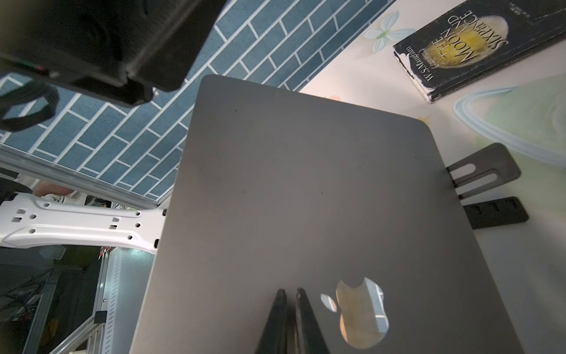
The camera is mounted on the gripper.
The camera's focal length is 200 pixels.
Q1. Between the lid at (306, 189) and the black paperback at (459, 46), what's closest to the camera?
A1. the lid

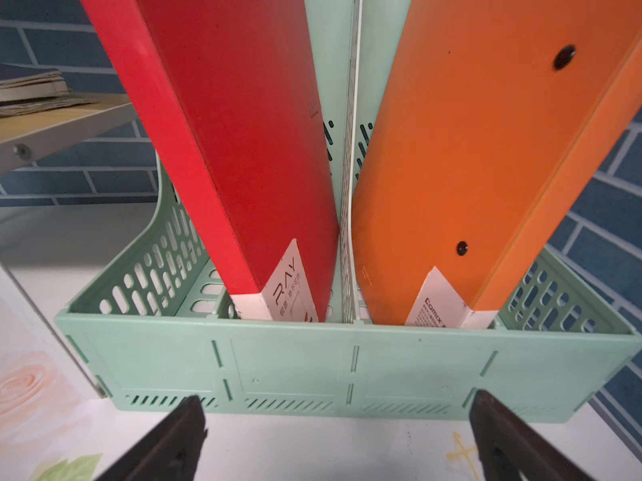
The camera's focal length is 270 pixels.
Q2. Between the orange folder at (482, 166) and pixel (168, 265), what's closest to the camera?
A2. the orange folder at (482, 166)

